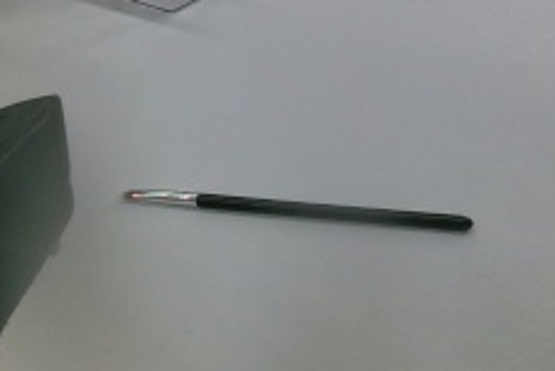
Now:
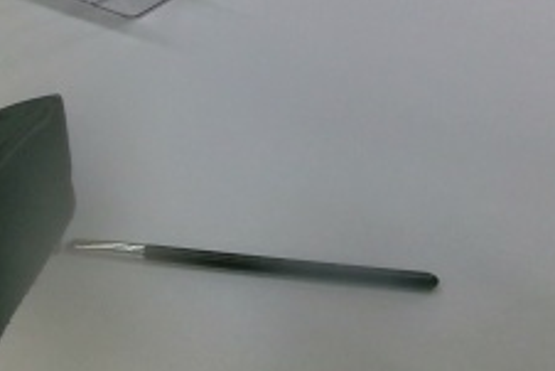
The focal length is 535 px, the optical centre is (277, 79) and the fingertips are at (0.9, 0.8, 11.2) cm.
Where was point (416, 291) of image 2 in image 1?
[452, 232]
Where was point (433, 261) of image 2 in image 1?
[463, 209]
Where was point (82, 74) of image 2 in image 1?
[125, 59]
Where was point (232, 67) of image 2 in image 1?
[267, 53]
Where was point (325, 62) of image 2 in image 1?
[355, 49]
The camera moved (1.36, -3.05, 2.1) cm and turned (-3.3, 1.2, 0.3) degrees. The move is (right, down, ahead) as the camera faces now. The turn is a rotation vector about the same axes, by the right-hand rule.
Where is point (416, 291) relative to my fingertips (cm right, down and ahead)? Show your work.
Same point in image 1: (452, 232)
Lens distortion: small
With the camera's turn undone = (452, 232) rotated by (3.3, -1.2, -0.3) degrees = (438, 197)
Disparity in y = 197 - 291 = -94 px
Pixels from centre = 197 - 79 = 118 px
Depth = (focal length · move down - pixels from centre · move ahead) / disparity = (535 · (-3.05) - 118 · 2.1) / (-94) = (-1631.75 - 247.8) / (-94) = -1879.55 / (-94) = 20.0 cm
Right of the camera = (x - centre x) · depth / focal length = (416 - 277) · 20.0 / 535 = 5.2 cm
Down from the camera = (y - centre y) · depth / focal length = (291 - 79) · 20.0 / 535 = 7.9 cm
Offset = (right, down, depth) - fingertips = (5.2, 7.9, 20.0) - (0.9, 0.8, 11.2) = (4.3, 7.1, 8.8) cm
Between the fingers? no
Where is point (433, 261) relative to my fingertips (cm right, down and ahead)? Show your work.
Same point in image 1: (463, 209)
Lens distortion: small
With the camera's turn undone = (463, 209) rotated by (3.3, -1.2, -0.3) degrees = (449, 175)
Disparity in y = 175 - 261 = -86 px
Pixels from centre = 175 - 79 = 96 px
Depth = (focal length · move down - pixels from centre · move ahead) / disparity = (535 · (-3.05) - 96 · 2.1) / (-86) = (-1631.75 - 201.6) / (-86) = -1833.35 / (-86) = 21.3 cm
Right of the camera = (x - centre x) · depth / focal length = (433 - 277) · 21.3 / 535 = 6.2 cm
Down from the camera = (y - centre y) · depth / focal length = (261 - 79) · 21.3 / 535 = 7.2 cm
Offset = (right, down, depth) - fingertips = (6.2, 7.2, 21.3) - (0.9, 0.8, 11.2) = (5.3, 6.4, 10.1) cm
Between the fingers? no
